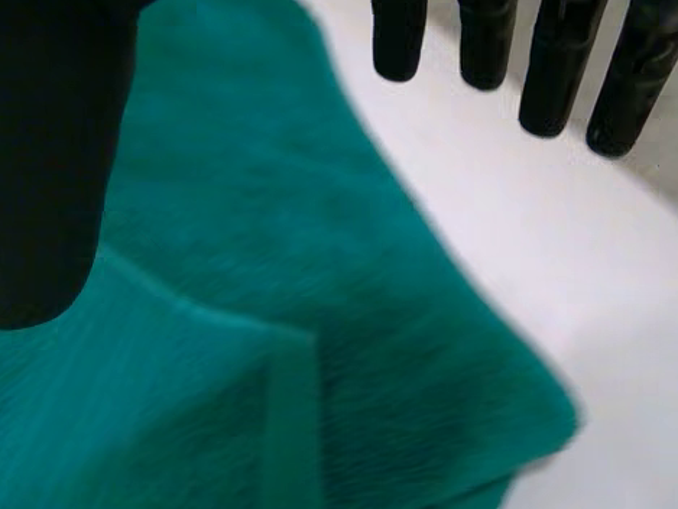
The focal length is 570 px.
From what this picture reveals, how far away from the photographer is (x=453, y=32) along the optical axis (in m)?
0.689

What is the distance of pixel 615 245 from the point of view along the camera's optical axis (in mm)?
454

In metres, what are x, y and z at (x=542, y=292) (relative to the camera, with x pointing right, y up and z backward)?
(0.131, -0.025, -0.358)

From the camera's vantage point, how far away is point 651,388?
1.079ft

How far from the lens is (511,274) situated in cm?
36.0

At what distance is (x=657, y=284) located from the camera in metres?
0.435

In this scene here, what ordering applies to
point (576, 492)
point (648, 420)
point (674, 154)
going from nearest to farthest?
1. point (576, 492)
2. point (648, 420)
3. point (674, 154)

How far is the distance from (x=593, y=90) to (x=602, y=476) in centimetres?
46.4

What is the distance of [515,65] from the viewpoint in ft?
2.131

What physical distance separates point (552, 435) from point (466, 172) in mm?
233

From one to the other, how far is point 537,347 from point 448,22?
1.641ft

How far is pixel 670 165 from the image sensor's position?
572mm

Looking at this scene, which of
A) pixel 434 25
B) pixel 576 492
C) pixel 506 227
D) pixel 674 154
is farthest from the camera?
pixel 434 25

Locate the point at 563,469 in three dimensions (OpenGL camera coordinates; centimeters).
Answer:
(10.6, -10.1, -25.8)

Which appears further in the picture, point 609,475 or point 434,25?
point 434,25

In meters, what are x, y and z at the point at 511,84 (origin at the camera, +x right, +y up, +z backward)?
(0.200, 0.197, -0.654)

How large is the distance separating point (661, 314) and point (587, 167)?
8.28 inches

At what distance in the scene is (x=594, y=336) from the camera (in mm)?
346

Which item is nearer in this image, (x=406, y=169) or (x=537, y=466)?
(x=537, y=466)

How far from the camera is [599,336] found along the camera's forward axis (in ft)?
1.144

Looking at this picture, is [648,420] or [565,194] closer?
[648,420]

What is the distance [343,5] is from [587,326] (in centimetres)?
43.3

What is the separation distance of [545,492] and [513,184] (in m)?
0.274
